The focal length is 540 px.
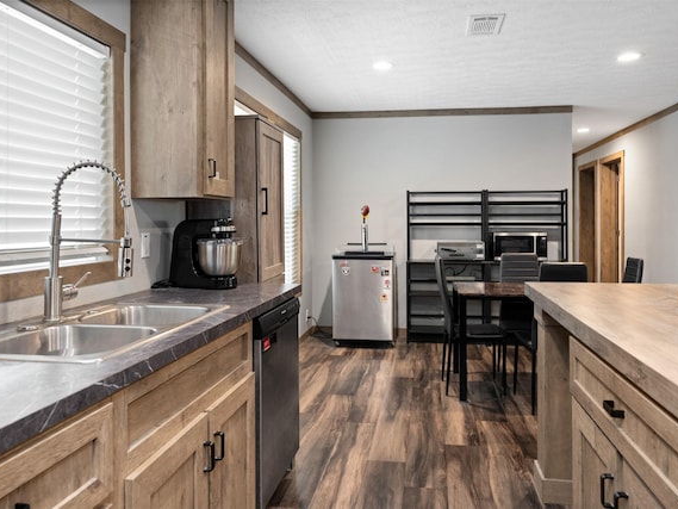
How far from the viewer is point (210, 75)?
2.39 metres

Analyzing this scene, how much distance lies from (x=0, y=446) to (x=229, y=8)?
235 cm

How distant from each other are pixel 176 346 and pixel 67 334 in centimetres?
51

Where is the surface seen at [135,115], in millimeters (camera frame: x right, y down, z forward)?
(-884, -606, 2373)

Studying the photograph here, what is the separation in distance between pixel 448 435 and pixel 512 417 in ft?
1.76

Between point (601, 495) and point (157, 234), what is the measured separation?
6.94ft

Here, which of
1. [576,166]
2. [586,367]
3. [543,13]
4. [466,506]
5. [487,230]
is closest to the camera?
[586,367]

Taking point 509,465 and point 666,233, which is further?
point 666,233

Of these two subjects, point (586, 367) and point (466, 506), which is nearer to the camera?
point (586, 367)

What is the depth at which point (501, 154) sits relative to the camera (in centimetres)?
579

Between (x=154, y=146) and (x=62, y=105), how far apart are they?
0.40 m

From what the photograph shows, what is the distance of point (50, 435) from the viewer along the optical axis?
36.8 inches

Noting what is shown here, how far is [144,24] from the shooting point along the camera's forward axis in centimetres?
236

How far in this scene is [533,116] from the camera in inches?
226

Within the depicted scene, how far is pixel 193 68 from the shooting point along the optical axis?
7.54ft

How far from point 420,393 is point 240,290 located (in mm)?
1867

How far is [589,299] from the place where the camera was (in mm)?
1877

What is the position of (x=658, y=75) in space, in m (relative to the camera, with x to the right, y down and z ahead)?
(2.69, -1.50, 4.50)

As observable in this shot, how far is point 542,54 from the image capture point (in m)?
3.95

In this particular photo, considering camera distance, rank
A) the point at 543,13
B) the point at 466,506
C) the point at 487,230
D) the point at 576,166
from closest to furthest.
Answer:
the point at 466,506 < the point at 543,13 < the point at 487,230 < the point at 576,166

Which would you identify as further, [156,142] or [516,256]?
[516,256]

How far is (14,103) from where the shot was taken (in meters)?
1.81

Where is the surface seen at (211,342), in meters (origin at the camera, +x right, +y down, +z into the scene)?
(-0.39, 0.27, 1.65)
